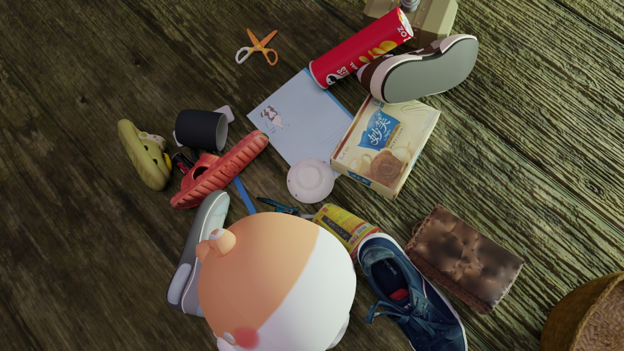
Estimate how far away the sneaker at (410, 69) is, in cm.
94.1
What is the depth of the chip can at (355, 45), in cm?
95.1
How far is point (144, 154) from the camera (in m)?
0.968
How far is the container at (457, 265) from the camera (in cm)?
82.8
